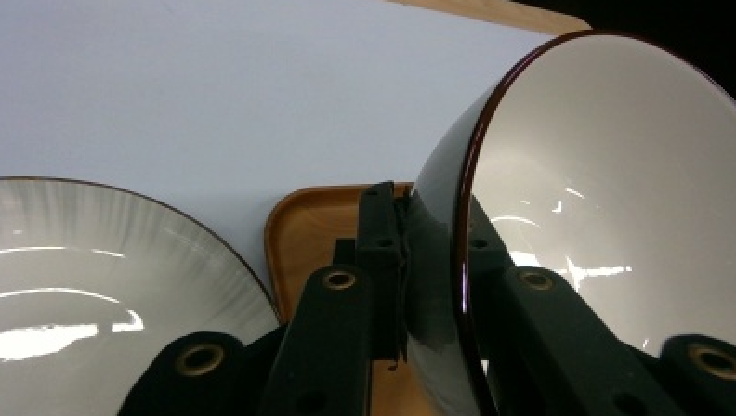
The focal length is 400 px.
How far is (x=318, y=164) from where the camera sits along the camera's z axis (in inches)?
9.99

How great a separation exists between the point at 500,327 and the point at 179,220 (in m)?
0.149

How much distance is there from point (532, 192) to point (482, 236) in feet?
0.309

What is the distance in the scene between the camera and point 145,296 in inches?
6.72

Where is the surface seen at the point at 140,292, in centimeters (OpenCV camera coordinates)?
(-9.5, 3.5, 17.1)

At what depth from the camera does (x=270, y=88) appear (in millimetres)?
274

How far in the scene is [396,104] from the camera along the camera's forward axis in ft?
1.031

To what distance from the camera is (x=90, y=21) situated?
0.248 meters

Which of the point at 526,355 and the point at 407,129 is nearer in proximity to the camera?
the point at 526,355

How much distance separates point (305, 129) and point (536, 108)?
162 millimetres

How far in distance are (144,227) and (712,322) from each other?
228 mm

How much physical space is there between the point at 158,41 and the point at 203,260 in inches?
6.60

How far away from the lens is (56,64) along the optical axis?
8.81 inches

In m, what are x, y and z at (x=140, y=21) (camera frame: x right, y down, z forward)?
(-0.148, -0.122, 0.263)

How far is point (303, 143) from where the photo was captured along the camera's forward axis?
259mm

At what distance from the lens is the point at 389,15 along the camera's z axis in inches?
15.10

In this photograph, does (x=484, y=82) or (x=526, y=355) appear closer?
(x=526, y=355)

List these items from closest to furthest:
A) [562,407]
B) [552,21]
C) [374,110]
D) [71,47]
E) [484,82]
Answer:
[562,407] < [71,47] < [374,110] < [484,82] < [552,21]

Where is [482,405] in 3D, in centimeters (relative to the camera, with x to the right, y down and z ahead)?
(1.9, 3.2, 6.5)

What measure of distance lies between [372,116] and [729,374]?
0.262m

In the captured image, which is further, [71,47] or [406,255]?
[71,47]

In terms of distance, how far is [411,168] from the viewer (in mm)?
282

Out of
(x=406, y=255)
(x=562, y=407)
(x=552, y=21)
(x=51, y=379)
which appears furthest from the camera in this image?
(x=552, y=21)
